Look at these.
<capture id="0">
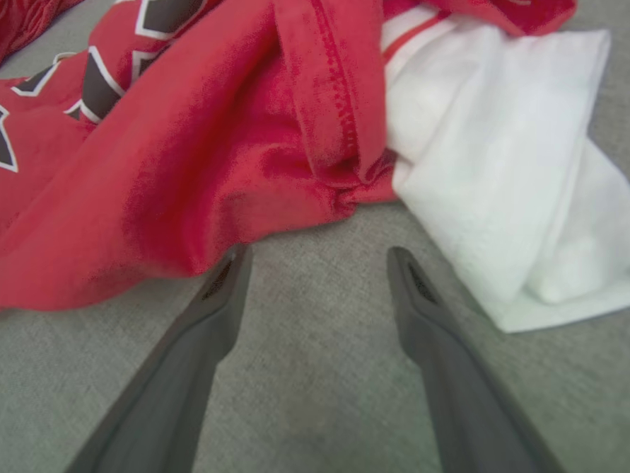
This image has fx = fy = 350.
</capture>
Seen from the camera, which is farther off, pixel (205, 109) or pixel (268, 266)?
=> Pixel (268, 266) lies farther out.
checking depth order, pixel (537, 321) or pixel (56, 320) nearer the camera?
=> Pixel (537, 321) is closer.
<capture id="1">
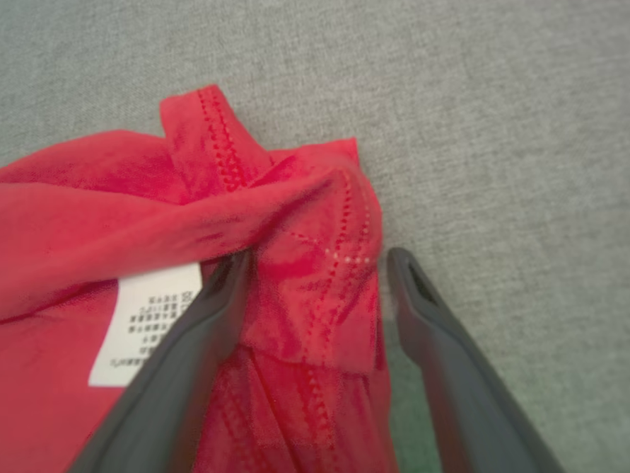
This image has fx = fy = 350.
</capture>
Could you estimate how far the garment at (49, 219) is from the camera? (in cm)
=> About 11cm.
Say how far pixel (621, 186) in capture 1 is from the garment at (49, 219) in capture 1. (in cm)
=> I get 16cm.
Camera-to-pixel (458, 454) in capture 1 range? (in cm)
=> It's roughly 6cm from the lens.
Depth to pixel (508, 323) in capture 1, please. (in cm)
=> 9cm.
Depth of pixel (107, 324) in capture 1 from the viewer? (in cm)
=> About 10cm.
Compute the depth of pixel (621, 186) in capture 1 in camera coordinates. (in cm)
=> 9cm, roughly.
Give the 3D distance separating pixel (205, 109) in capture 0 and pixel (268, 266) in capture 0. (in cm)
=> About 6cm apart.
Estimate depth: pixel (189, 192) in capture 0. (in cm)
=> 13cm.
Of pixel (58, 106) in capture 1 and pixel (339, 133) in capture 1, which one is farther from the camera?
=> Pixel (58, 106) in capture 1 is further.
